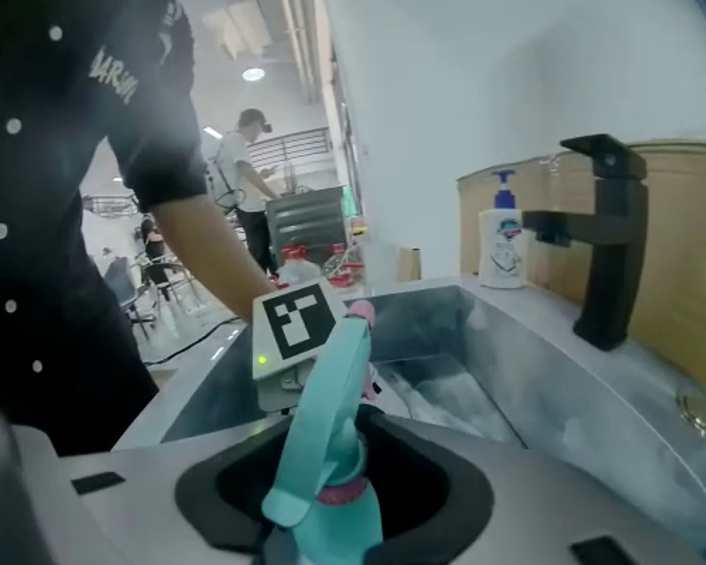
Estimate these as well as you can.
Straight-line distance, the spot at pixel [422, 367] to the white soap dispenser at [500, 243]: 235 mm.
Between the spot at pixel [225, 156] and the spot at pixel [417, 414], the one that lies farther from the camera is the spot at pixel [225, 156].
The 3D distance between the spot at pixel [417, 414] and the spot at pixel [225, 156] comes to 1703 mm.
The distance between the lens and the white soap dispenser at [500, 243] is 286 mm.
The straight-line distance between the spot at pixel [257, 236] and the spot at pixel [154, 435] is 1451 mm.
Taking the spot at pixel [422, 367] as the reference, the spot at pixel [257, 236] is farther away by 1044 mm.
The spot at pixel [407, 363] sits 361 mm from the camera.
